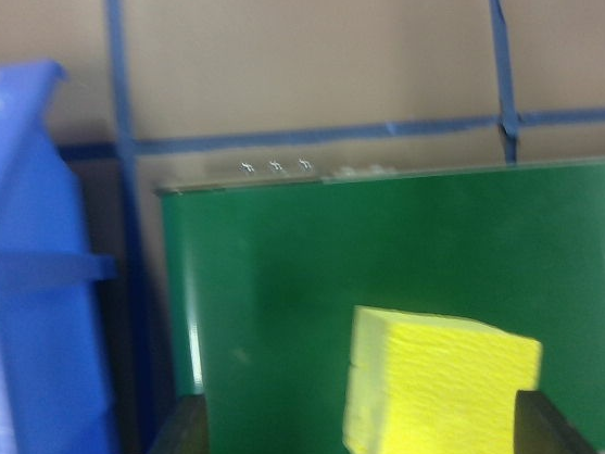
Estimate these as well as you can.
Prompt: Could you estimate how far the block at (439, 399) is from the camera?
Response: 19.2 cm

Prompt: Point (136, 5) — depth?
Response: 33.9 cm

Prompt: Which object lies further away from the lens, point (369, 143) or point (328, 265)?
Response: Point (369, 143)

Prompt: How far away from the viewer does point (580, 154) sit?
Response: 34.5 cm

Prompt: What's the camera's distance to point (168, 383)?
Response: 32.4 cm

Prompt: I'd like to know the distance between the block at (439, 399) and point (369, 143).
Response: 19.3 cm

